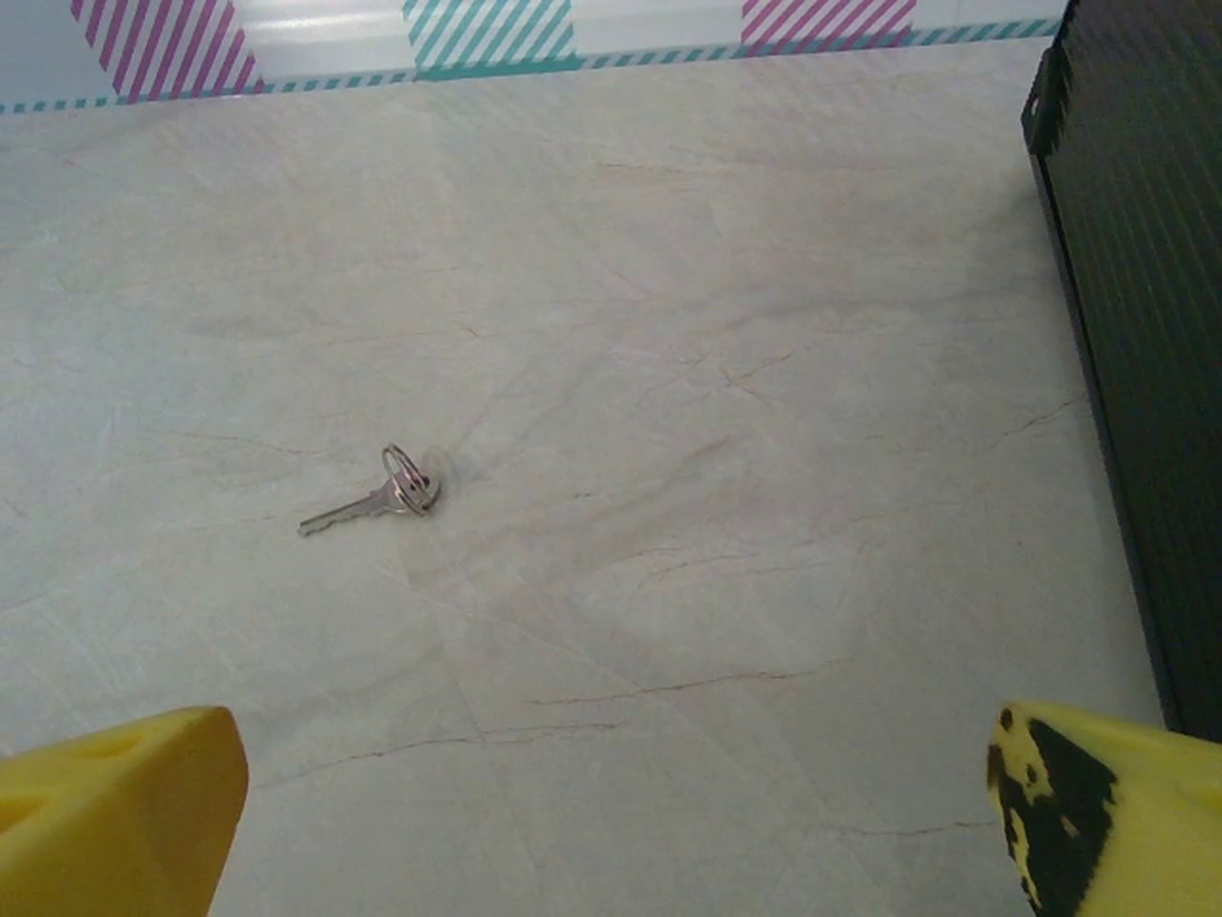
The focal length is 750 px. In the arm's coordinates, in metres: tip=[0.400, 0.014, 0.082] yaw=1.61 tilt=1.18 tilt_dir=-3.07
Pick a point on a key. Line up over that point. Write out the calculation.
Key: pixel (409, 491)
Going straight down, the gripper lands at: (637, 876)
Error right in the image ≈ -0.060 m
Error up in the image ≈ 0.096 m
Image right, in the arm's axes = (cos(yaw), sin(yaw)) = (cos(1.61), sin(1.61)) = (-0.039, 0.999)
Image up, in the arm's axes = (-sin(yaw), cos(yaw)) = (-0.999, -0.039)
Move = error right × image right + error up × image up = -0.060 × (-0.039, 0.999) + 0.096 × (-0.999, -0.039) = (-0.094, -0.064) m
Target = tip + move = (0.400, 0.014) + (-0.094, -0.064) = (0.306, -0.050) m
Length of the move = √((-0.094)² + (-0.064)²) = 0.114 m
Lined up already (within 0.02 m)? 0.114 ≥ 0.02, so no
